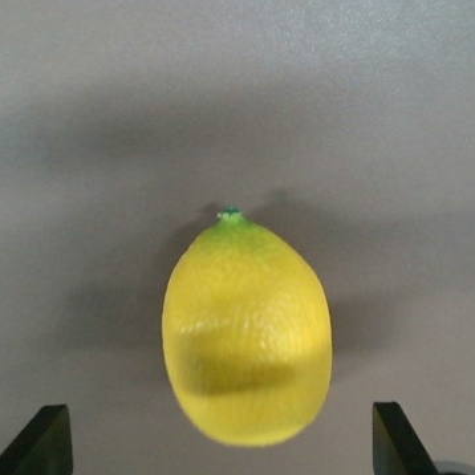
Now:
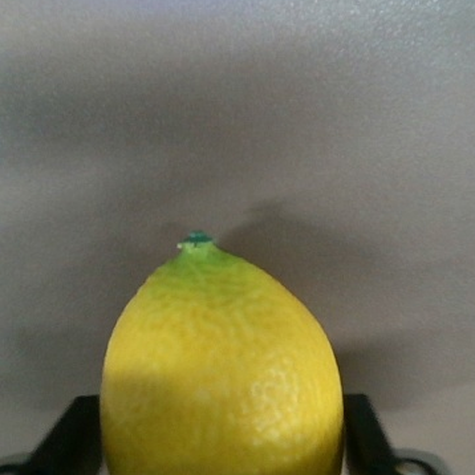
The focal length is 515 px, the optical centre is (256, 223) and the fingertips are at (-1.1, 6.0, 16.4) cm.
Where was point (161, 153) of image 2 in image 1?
[202, 154]
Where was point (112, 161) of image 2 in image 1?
[166, 160]
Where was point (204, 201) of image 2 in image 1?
[233, 188]
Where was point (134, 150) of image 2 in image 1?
[183, 152]
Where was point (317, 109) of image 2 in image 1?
[315, 124]
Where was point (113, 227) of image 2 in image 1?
[165, 208]
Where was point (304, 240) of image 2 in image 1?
[304, 217]
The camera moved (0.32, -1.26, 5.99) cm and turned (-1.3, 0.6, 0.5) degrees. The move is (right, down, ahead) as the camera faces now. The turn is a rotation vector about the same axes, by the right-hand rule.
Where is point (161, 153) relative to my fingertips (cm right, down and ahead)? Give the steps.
In image 1: (202, 154)
Lens distortion: small
Corrected for the turn = (202, 154) rotated by (1.3, -0.6, -0.5) degrees = (196, 142)
Parallax in x = 196 - 161 = 35 px
Pixels from centre = 196 - 256 = -60 px
Depth = (focal length * move right - pixels from centre * move ahead) / parallax = (515 * 0.32 - (-60) * 5.99) / 35 = (164.8 - (-359.4)) / 35 = 524.2 / 35 = 15.0 cm
Right of the camera = (x - centre x) * depth / focal length = (161 - 256) * 15.0 / 515 = -2.8 cm
Down from the camera = (y - centre y) * depth / focal length = (153 - 223) * 15.0 / 515 = -2.0 cm
Offset = (right, down, depth) - fingertips = (-2.8, -2.0, 15.0) - (-1.1, 6.0, 16.4) = (-1.7, -8.0, -1.4) cm
Would closing now pinch that exact spot? no
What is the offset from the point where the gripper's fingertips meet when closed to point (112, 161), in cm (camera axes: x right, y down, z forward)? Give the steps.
In image 1: (166, 160)
Lens distortion: small
Corrected for the turn = (166, 160) rotated by (1.3, -0.6, -0.5) degrees = (160, 149)
Parallax in x = 160 - 112 = 48 px
Pixels from centre = 160 - 256 = -96 px
Depth = (focal length * move right - pixels from centre * move ahead) / parallax = (515 * 0.32 - (-96) * 5.99) / 48 = (164.8 - (-575.04)) / 48 = 739.84 / 48 = 15.4 cm
Right of the camera = (x - centre x) * depth / focal length = (112 - 256) * 15.4 / 515 = -4.3 cm
Down from the camera = (y - centre y) * depth / focal length = (161 - 223) * 15.4 / 515 = -1.9 cm
Offset = (right, down, depth) - fingertips = (-4.3, -1.9, 15.4) - (-1.1, 6.0, 16.4) = (-3.2, -7.9, -1.0) cm
Would closing now pinch that exact spot? no
